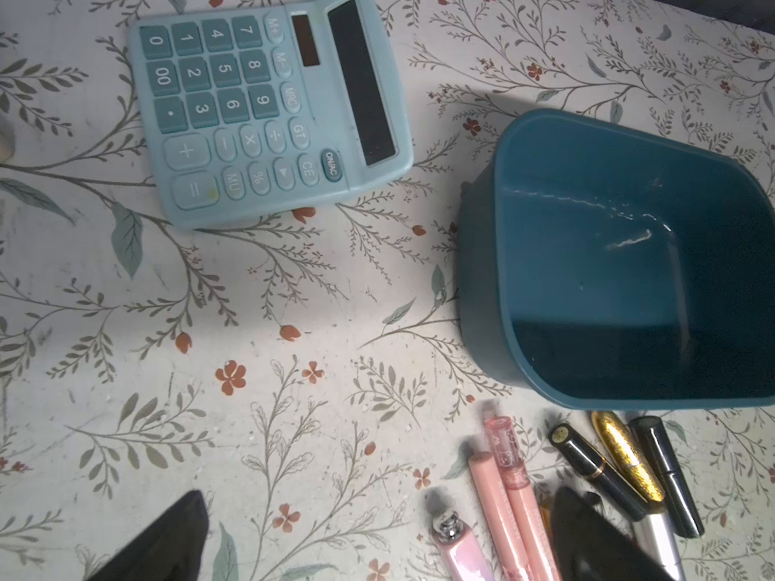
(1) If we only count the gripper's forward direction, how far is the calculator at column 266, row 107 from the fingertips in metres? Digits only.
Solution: 0.168
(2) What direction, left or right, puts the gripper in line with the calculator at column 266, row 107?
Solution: left
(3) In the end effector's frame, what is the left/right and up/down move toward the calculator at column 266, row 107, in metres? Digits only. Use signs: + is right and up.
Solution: -0.064, 0.095
